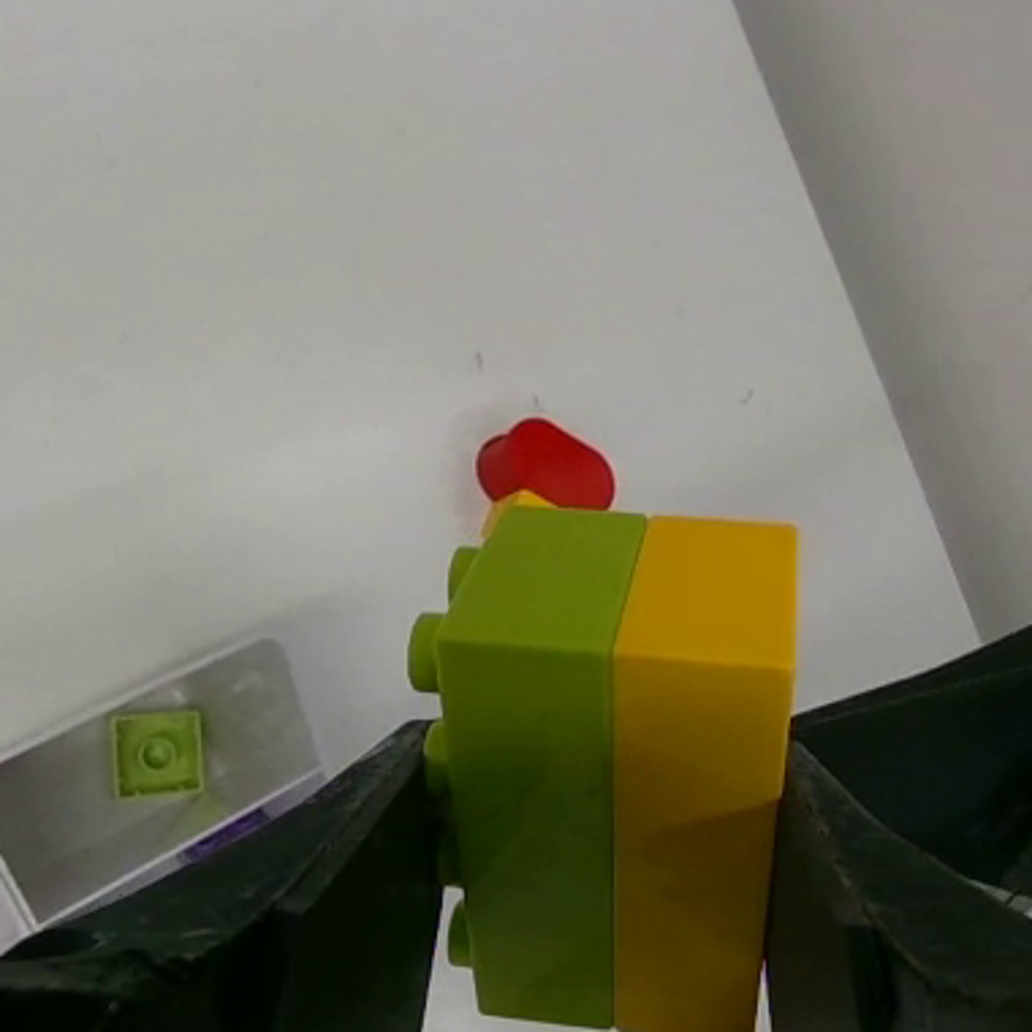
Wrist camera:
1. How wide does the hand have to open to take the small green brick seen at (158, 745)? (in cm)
3.1cm.
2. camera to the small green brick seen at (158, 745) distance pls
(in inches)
16.1in.
